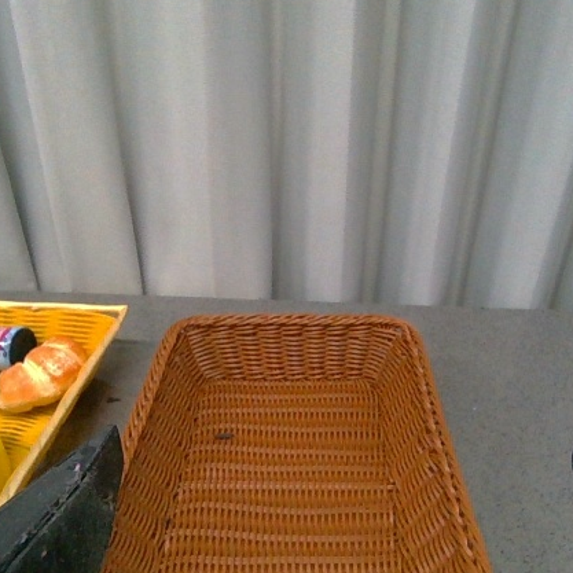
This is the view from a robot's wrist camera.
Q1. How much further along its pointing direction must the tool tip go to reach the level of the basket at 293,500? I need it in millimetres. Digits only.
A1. 216

